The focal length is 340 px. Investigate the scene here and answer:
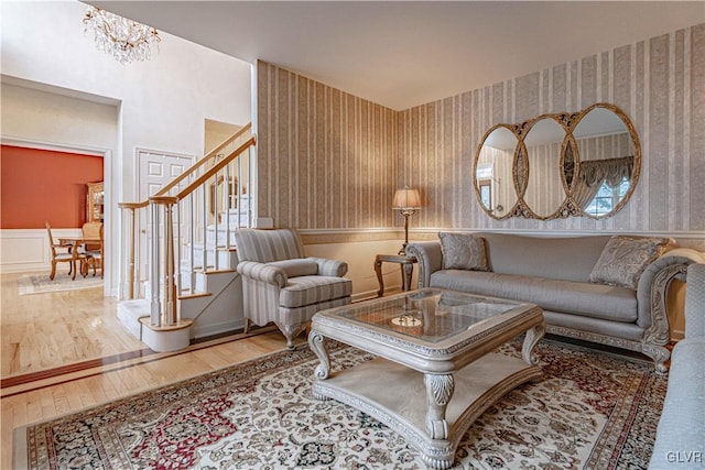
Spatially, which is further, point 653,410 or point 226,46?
point 226,46

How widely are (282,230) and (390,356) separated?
2.19m

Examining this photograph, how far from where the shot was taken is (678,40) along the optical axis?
9.32ft

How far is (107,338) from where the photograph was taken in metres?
2.89

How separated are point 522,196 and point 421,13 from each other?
214 cm

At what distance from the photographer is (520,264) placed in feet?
11.0

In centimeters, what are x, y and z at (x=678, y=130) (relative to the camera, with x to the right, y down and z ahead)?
(271, -87, 285)

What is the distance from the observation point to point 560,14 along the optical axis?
2.63 metres

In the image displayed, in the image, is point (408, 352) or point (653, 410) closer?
point (408, 352)

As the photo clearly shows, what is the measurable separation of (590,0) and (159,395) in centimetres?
385

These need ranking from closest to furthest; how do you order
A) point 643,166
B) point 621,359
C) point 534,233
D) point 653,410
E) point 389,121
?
point 653,410 < point 621,359 < point 643,166 < point 534,233 < point 389,121

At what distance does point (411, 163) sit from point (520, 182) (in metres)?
1.49

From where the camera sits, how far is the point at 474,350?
1474 mm

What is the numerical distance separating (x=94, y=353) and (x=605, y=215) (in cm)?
448

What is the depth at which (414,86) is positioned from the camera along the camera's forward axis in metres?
3.98

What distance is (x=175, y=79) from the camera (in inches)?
201

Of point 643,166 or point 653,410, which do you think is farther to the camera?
point 643,166

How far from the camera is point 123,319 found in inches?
129

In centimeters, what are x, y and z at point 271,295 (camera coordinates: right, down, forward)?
(-65, 49, 276)

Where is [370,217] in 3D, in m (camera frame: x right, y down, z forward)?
(0.25, -0.24, 4.63)

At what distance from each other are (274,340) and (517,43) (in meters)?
3.37

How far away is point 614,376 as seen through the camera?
2.13m

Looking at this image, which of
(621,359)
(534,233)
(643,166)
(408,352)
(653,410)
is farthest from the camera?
(534,233)
